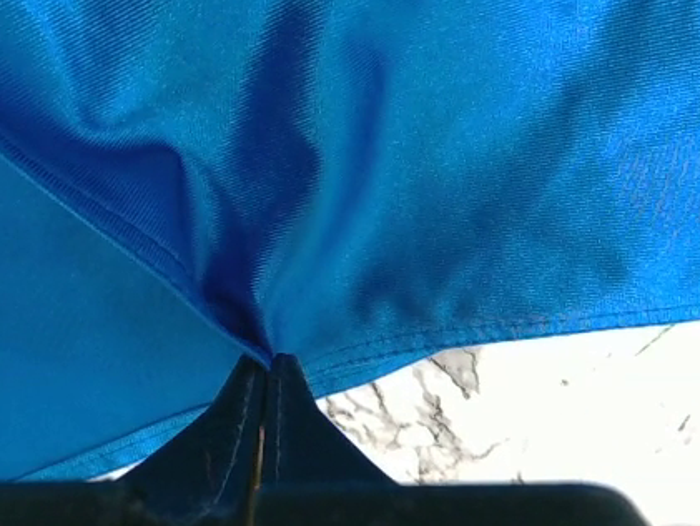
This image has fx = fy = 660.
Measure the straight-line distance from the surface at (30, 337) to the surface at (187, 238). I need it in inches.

2 in

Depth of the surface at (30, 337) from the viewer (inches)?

6 in

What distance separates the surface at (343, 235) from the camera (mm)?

145 mm

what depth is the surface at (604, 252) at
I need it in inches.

6 in

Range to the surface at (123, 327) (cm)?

15 cm

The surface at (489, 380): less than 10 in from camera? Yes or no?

yes

